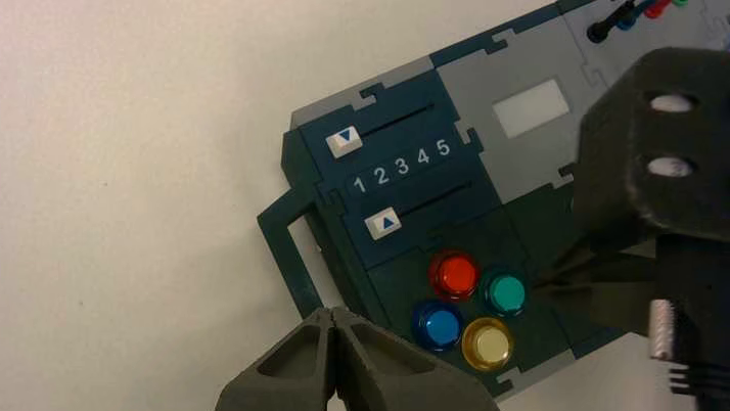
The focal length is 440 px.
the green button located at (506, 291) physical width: 1 inch
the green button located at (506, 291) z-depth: 11 inches
